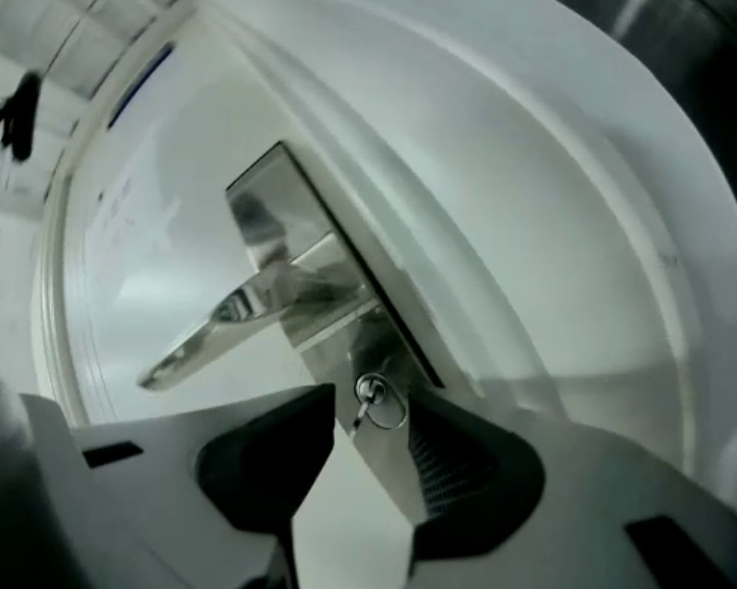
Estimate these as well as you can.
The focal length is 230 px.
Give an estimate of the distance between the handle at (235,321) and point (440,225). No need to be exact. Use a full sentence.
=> In the real scene, the handle at (235,321) and point (440,225) are separated by 11cm, point to point.
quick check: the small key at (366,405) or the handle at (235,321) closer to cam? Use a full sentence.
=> Between the small key at (366,405) and the handle at (235,321), the lens is nearest to the handle.
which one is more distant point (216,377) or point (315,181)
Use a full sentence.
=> Between point (216,377) and point (315,181), the more distant from the lens is point (216,377).
